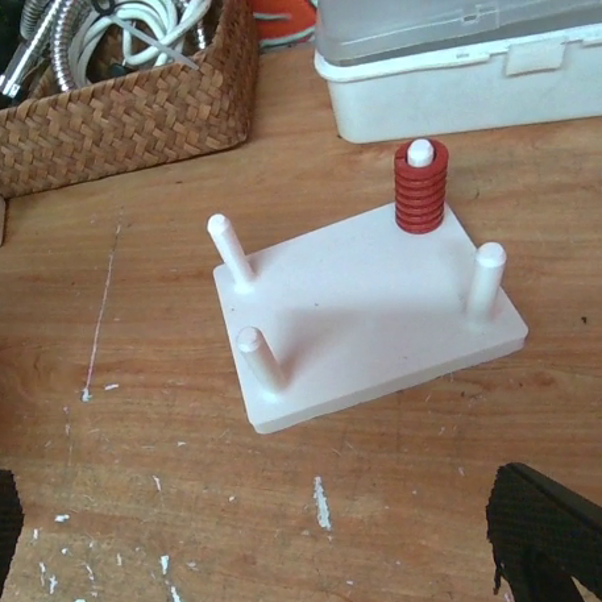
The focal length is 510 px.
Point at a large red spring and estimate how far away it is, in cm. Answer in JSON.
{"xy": [420, 185], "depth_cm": 28.9}
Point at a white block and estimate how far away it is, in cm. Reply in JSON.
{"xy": [356, 302], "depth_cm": 31.0}
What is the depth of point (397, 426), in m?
0.279
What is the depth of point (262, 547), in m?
0.265
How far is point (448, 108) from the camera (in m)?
0.354
